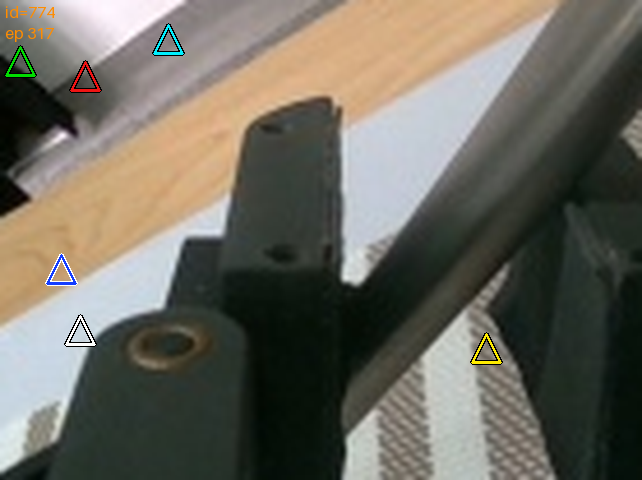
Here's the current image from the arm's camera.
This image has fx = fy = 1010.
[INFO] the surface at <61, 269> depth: 1.2 feet
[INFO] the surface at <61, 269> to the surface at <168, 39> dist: 5.3 feet
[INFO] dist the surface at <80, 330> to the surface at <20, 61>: 6.0 feet
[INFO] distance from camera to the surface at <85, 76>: 6.6 feet
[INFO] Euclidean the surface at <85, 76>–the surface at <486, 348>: 6.3 feet
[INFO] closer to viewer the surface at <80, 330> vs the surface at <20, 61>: The surface at <80, 330>
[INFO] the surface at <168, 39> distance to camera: 6.3 feet
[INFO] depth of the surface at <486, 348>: 0.6 feet
